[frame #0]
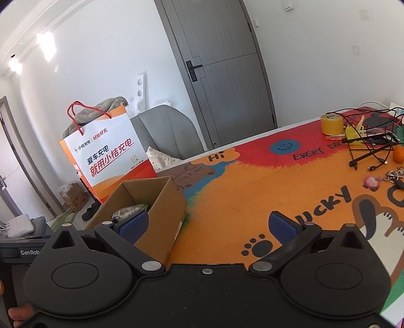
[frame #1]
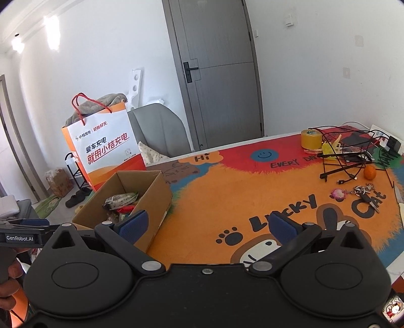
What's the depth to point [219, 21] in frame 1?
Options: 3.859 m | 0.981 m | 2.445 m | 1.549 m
1.549 m

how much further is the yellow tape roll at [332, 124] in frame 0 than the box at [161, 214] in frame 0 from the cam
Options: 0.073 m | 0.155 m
0.155 m

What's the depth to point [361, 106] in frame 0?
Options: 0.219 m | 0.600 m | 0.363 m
0.600 m

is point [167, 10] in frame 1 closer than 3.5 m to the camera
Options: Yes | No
Yes

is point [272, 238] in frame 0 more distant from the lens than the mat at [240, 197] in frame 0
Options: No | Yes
No

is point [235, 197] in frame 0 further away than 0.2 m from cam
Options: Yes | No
Yes

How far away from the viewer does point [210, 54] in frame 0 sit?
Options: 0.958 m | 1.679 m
1.679 m

